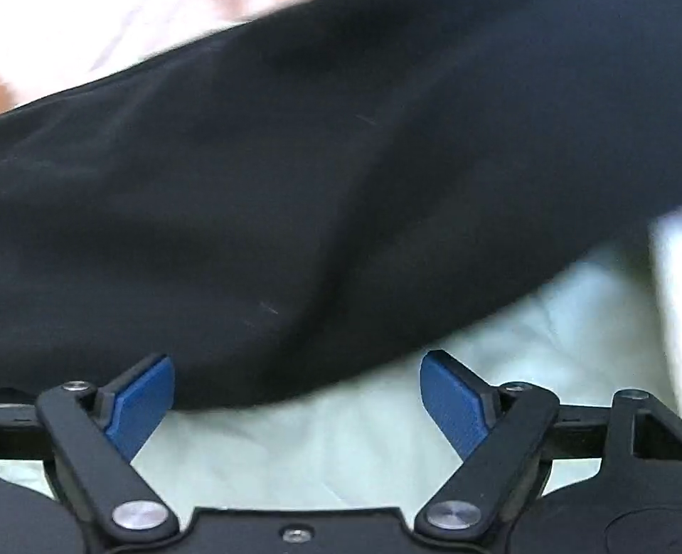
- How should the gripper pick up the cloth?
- Pinch a fold or edge firmly and lift it slowly so it doesn't slip or snag.
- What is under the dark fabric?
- It is over a pale green, slightly wrinkled cloth surface.
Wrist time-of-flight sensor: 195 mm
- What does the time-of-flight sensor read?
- The time-of-flight sensor reads 195 mm.
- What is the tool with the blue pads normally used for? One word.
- Gripping
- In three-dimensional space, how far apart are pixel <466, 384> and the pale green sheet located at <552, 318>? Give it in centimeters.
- ~9.2cm
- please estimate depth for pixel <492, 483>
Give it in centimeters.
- About 6.6cm.
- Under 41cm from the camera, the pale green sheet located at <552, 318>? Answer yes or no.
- Yes.
